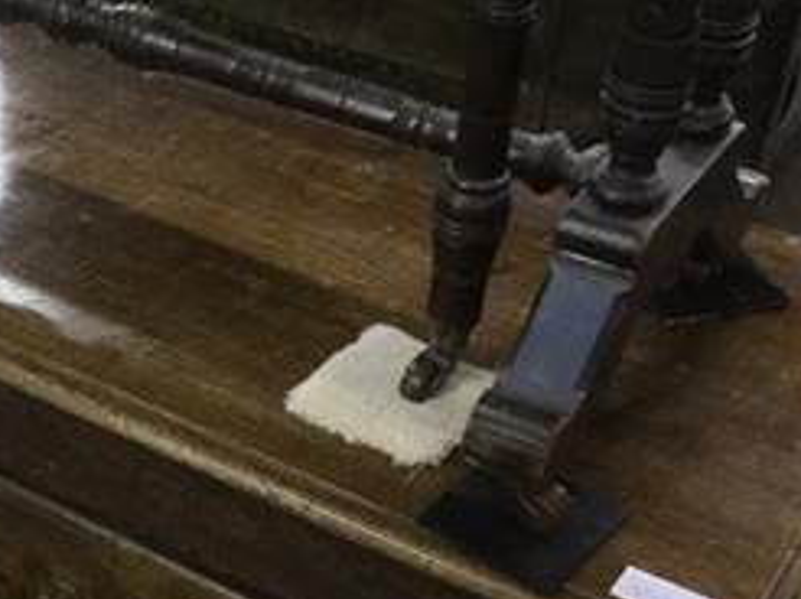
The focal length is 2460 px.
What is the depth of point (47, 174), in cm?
164.8
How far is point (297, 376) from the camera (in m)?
1.468
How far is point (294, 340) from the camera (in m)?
1.496
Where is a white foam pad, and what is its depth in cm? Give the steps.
Position in the image: (382, 405)
Opposite edges: (297, 385), (470, 415)
Apparent size = √((470 - 297)² + (415 - 385)²) = 176 px
True size ≈ 10.2 cm
Depth = focal length · true size / apparent size = 2460 · 10.2 / 176 = 142.6 cm
